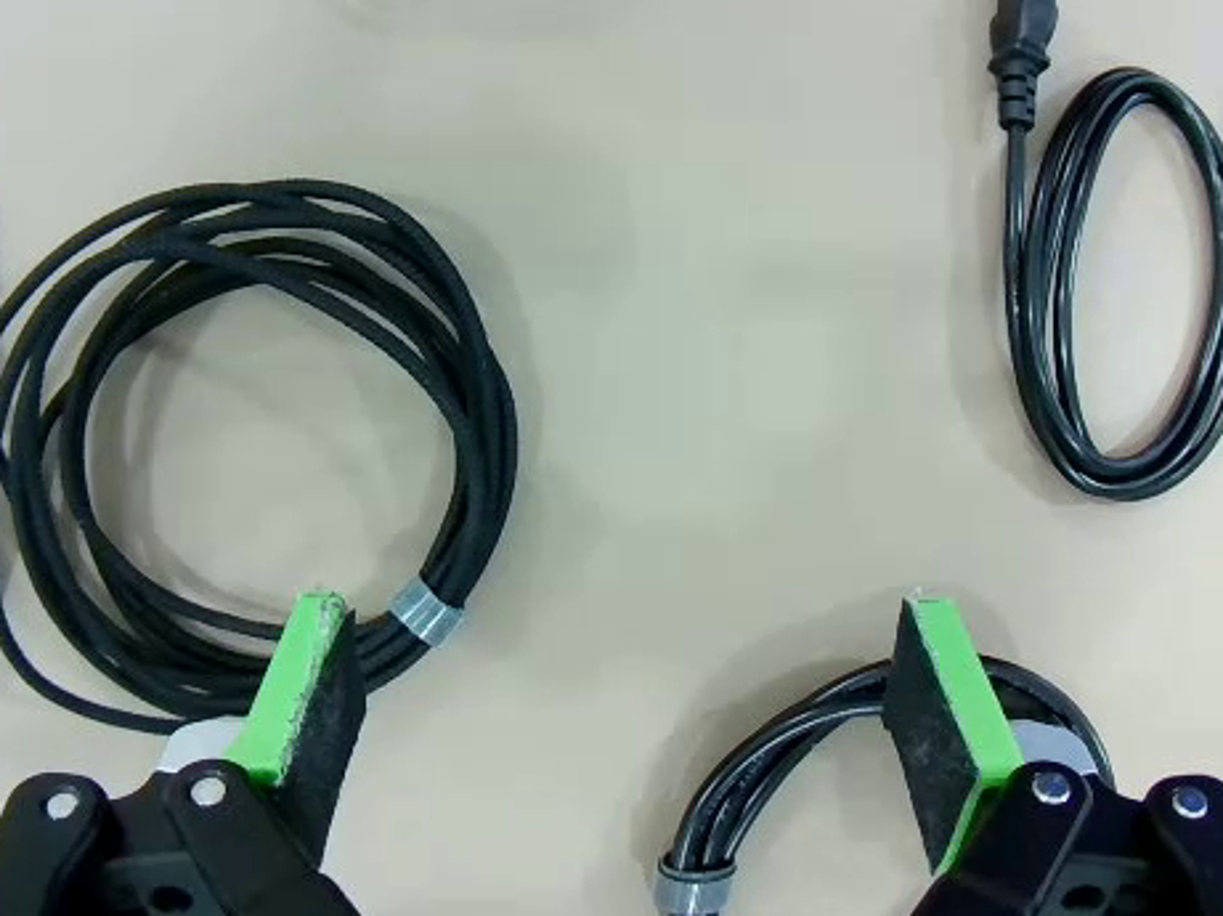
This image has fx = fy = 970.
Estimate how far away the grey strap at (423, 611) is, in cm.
24.2
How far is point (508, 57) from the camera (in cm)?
26.0
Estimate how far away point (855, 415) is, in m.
0.27
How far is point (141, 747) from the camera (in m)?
0.23
